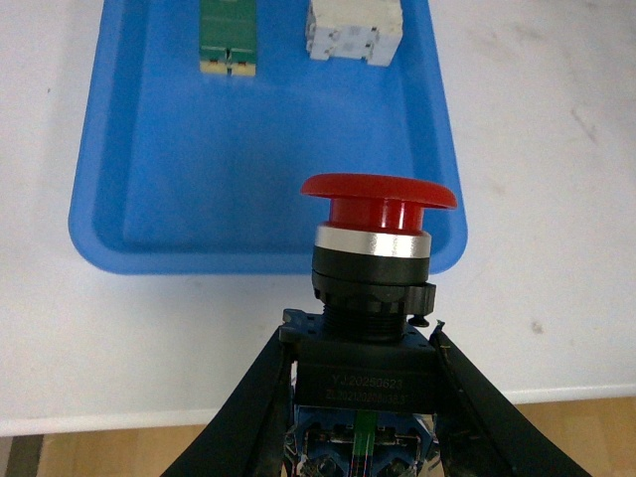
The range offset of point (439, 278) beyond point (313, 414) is 9 in.
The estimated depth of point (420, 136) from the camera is 13 in.
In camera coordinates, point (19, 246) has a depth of 10 in.
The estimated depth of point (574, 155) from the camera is 15 in.
